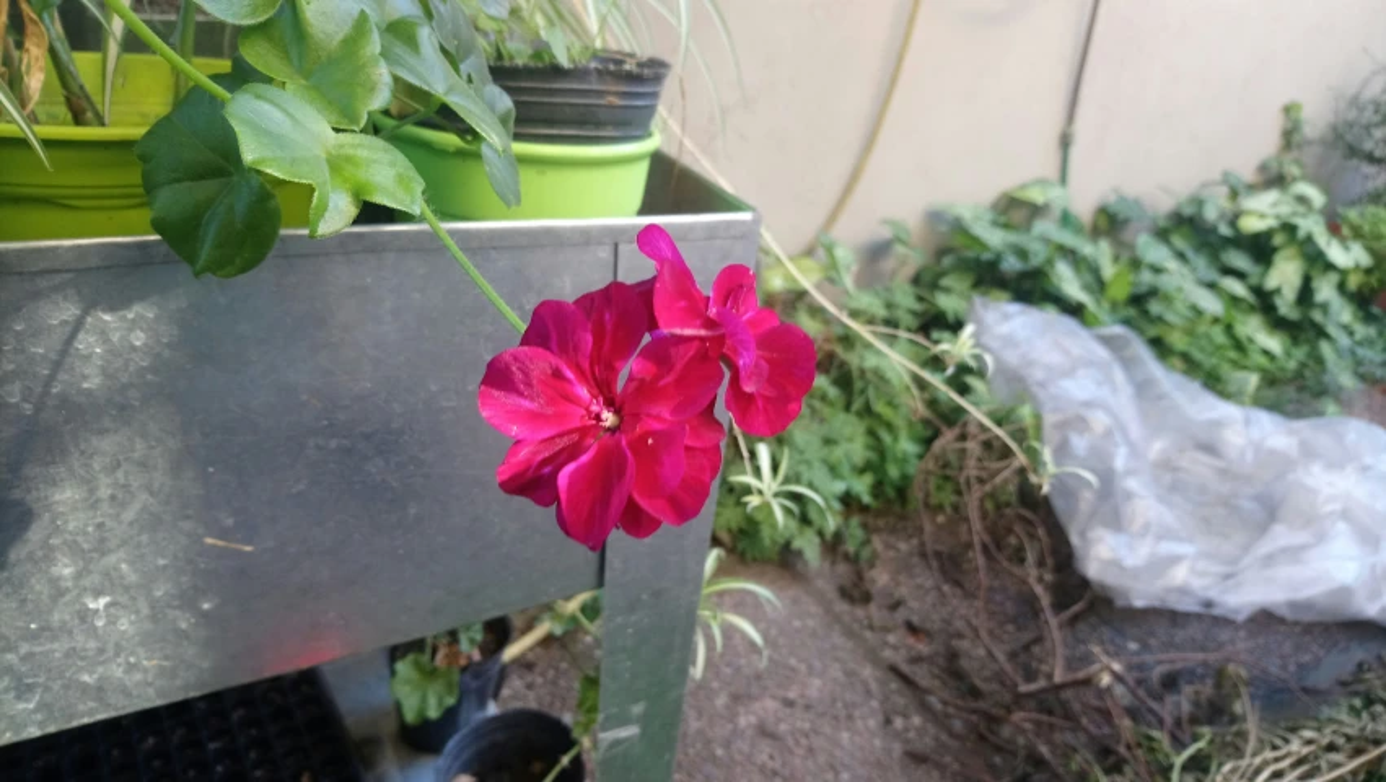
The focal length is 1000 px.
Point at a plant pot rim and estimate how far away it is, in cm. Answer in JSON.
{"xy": [528, 147], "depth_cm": 45.9}
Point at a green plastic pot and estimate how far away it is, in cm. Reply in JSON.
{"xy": [539, 175], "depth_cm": 47.0}
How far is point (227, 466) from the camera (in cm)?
41.5
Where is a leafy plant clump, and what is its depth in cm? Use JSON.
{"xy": [435, 673], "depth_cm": 71.0}
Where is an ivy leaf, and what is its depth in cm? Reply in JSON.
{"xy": [321, 158], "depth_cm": 29.4}
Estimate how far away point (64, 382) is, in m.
0.374
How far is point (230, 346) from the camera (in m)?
0.396
